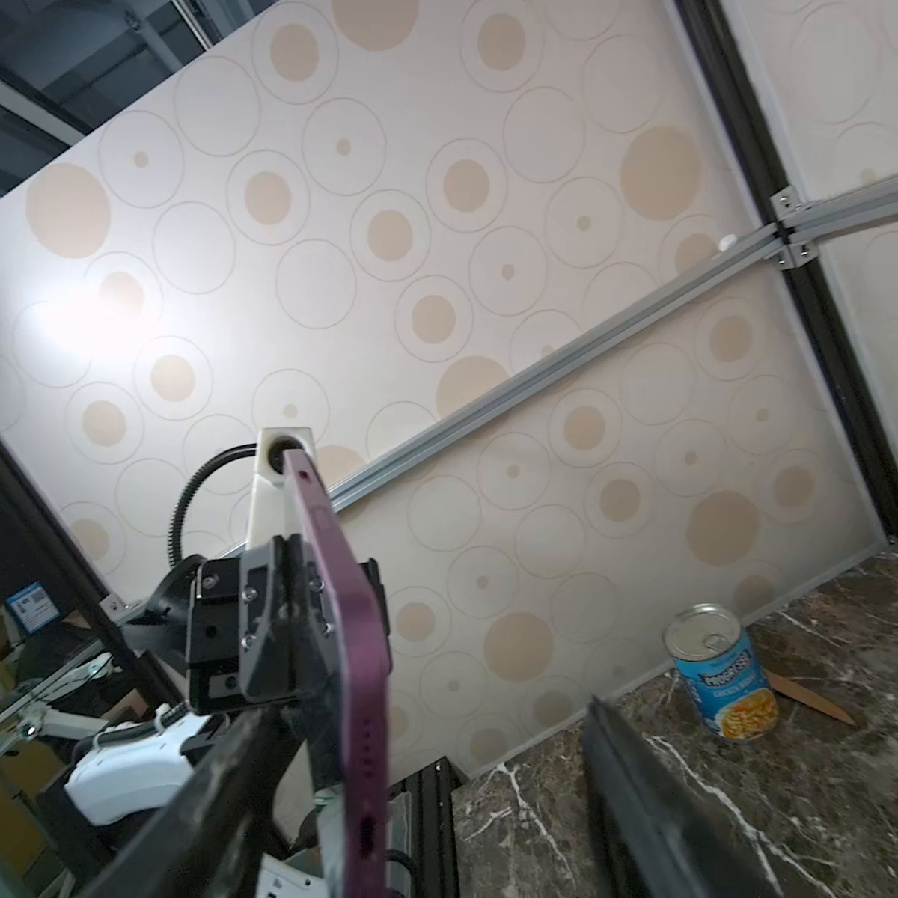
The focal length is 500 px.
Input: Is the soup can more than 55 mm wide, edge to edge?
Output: Yes.
